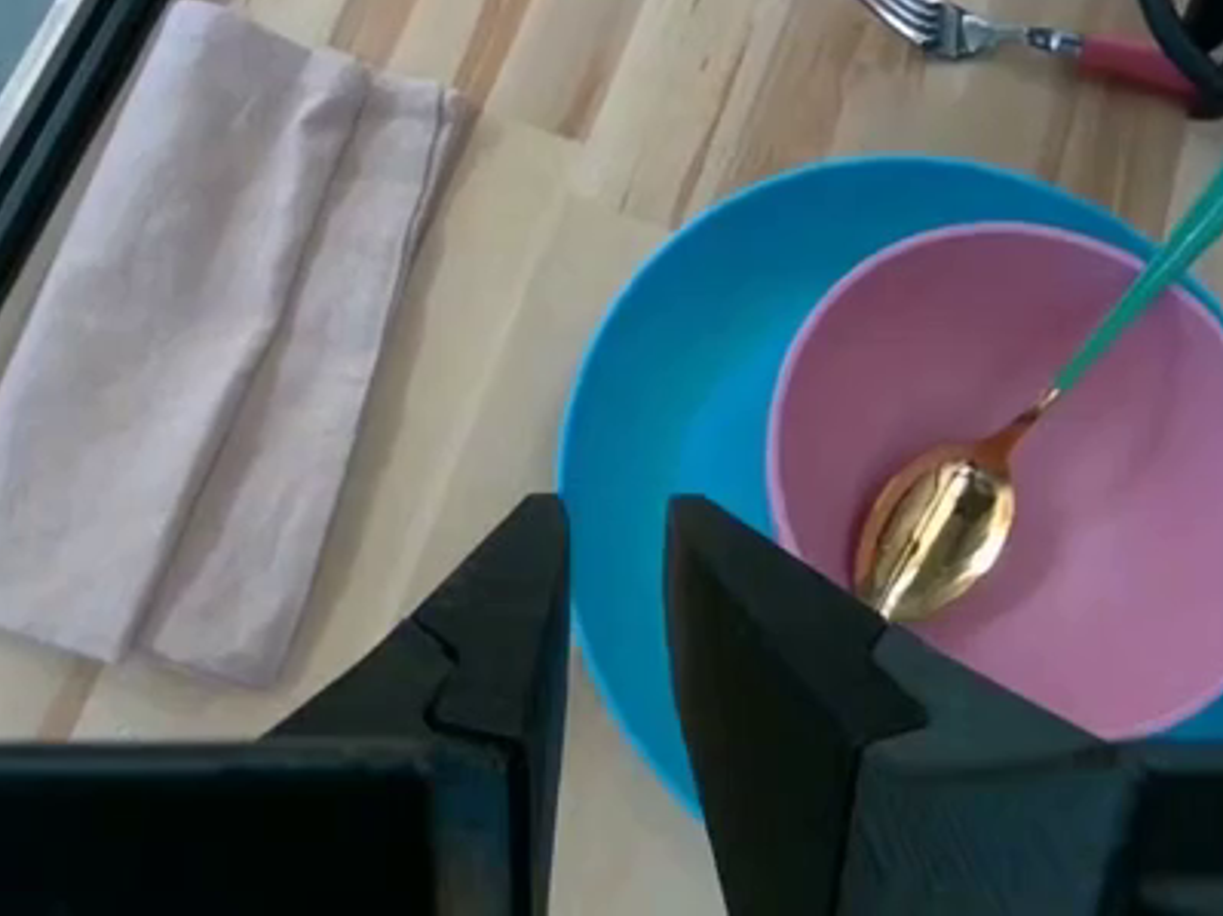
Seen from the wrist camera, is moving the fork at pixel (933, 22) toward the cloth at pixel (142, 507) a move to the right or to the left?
left
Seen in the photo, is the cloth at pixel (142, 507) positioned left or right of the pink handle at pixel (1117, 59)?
left
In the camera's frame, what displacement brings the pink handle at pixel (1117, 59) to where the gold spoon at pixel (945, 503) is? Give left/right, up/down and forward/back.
105 mm to the left, 171 mm down, 84 mm back
